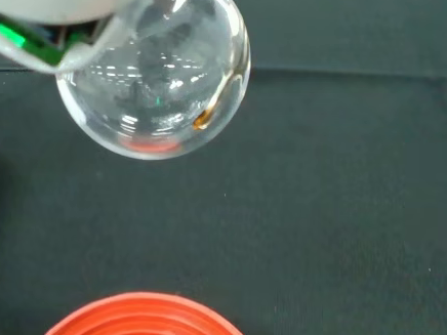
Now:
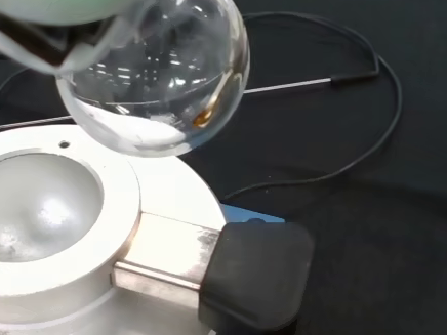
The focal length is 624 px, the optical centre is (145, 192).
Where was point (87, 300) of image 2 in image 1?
out of view
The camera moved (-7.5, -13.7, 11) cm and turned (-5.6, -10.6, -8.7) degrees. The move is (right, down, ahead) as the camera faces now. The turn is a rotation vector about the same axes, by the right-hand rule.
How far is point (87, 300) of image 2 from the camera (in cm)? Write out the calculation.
In image 1: out of view, so can't triangulate
Depth by eye ≈ 19.7 cm
